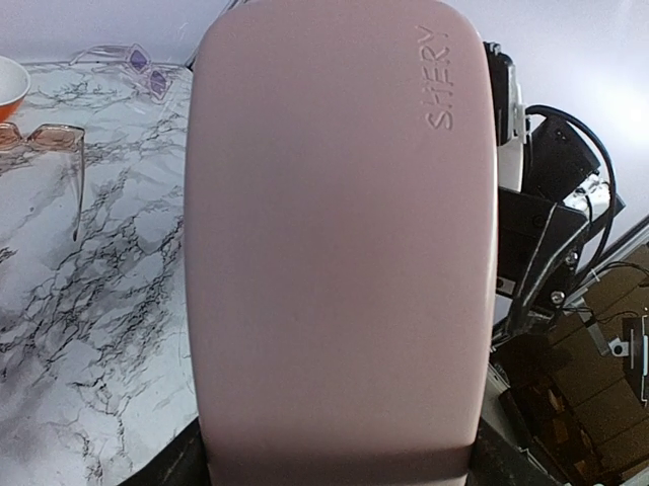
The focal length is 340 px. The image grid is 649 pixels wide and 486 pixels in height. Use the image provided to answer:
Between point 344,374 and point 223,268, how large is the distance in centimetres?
3.5

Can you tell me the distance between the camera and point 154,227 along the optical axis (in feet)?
1.203

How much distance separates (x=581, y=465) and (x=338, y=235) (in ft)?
15.530

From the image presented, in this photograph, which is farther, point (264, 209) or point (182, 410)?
point (182, 410)

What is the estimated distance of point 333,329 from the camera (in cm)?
7.2

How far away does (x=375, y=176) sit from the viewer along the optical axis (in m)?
0.069

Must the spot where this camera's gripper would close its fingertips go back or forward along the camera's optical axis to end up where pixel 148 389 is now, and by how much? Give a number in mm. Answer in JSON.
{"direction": "forward", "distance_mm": 158}

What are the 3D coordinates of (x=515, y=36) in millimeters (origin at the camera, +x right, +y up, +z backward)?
(373, 431, -531)

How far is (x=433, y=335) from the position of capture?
0.071m

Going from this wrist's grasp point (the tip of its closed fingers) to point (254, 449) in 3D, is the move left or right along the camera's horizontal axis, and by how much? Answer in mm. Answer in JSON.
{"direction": "left", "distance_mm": 20}

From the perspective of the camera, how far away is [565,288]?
147mm

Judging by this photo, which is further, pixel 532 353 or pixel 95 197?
pixel 532 353

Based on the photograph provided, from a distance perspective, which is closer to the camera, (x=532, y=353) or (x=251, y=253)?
(x=251, y=253)

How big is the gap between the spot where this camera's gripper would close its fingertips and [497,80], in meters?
0.167

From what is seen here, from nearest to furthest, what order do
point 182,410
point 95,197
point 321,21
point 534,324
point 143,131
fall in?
1. point 321,21
2. point 534,324
3. point 182,410
4. point 95,197
5. point 143,131

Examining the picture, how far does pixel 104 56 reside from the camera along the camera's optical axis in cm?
48.0

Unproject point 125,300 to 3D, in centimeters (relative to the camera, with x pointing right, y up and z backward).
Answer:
(-19.7, -4.8, -28.6)

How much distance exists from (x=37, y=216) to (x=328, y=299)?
34.9cm

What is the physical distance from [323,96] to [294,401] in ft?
0.222

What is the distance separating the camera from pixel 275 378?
7.2cm

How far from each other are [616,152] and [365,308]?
0.796m

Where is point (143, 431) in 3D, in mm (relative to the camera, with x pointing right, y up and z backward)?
(-152, -148, -223)

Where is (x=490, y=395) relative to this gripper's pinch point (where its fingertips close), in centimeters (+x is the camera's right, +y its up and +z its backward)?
(38.3, -29.7, -62.2)

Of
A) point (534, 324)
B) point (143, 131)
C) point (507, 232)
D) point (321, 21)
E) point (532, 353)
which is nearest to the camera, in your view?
point (321, 21)

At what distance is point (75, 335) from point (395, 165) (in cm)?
29.4

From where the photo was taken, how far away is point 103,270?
0.286 metres

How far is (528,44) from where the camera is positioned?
0.528 m
